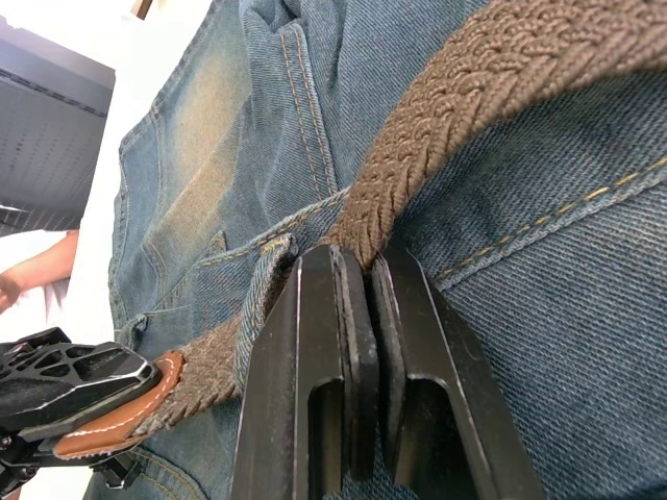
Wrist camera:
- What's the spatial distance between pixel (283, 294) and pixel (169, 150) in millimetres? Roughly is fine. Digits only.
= 296
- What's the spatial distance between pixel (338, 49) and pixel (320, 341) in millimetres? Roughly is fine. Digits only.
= 116
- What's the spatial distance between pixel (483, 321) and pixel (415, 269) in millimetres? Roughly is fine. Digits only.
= 20
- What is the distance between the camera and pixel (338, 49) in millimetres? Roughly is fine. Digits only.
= 142
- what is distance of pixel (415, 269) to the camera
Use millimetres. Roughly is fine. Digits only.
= 79
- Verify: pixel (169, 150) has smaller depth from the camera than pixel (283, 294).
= no
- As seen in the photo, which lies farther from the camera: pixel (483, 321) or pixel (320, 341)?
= pixel (483, 321)
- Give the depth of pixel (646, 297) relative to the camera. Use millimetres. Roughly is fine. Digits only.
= 66
